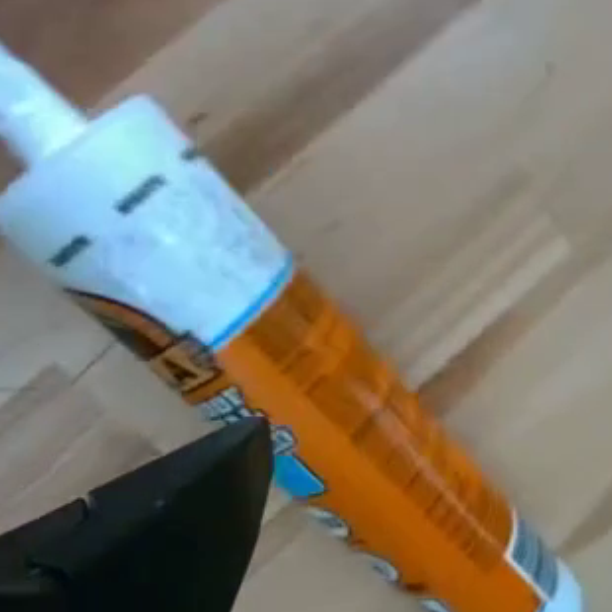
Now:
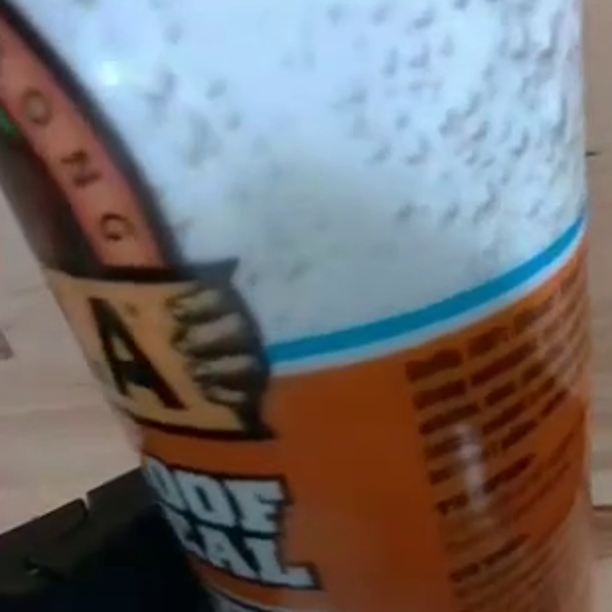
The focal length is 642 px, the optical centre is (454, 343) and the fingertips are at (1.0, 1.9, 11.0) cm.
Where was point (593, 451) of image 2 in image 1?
[385, 350]
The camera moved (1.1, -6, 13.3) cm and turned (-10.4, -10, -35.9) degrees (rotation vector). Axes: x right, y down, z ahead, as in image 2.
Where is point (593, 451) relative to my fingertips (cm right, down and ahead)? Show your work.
Match in image 1: (385, 350)
Lens distortion: small
Corrected for the turn = (385, 350) rotated by (10.4, 10, 35.9) degrees = (535, 232)
Shift in y = 232 - 451 = -219 px
Pixels from centre = 232 - 343 = -111 px
Depth = (focal length * move down - pixels from centre * move ahead) / shift = (642 * (-6) - (-111) * 13.3) / (-219) = (-3852 - (-1476.3)) / (-219) = -2375.7 / (-219) = 10.8 cm
Right of the camera = (x - centre x) * depth / focal length = (593 - 454) * 10.8 / 642 = 2.3 cm
Down from the camera = (y - centre y) * depth / focal length = (451 - 343) * 10.8 / 642 = 1.8 cm
Offset = (right, down, depth) - fingertips = (2.3, 1.8, 10.8) - (1.0, 1.9, 11.0) = (1.3, -0.1, -0.2) cm
Is that point where the fingertips would close? yes
